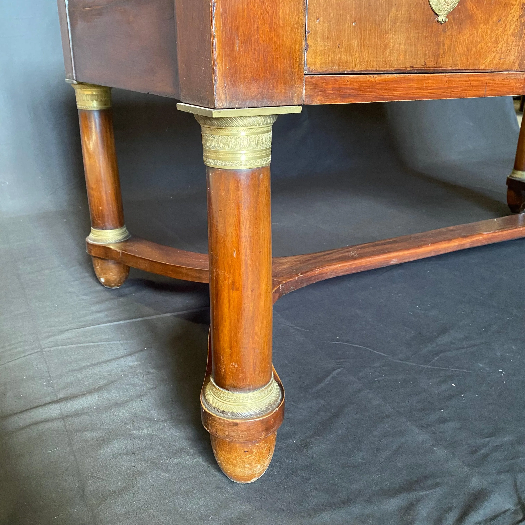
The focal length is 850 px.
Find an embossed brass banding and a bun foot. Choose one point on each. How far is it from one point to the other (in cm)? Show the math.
Embossed brass banding: pixel (237, 140), depth ≈ 108.3 cm
Bun foot: pixel (243, 457), depth ≈ 120.6 cm
Offset in the image plane ≈ 43.4 cm
Depth offset = 120.6 − 108.3 = 12.3 cm
Total distance = √(offset in the image plane² + depth offset²) = √(43.4² + 12.3²) = 45.1 cm
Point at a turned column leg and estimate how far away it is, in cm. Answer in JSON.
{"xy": [240, 297], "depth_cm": 115.0}
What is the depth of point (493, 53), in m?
1.250
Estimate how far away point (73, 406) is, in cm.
141.0
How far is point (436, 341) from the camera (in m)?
1.616
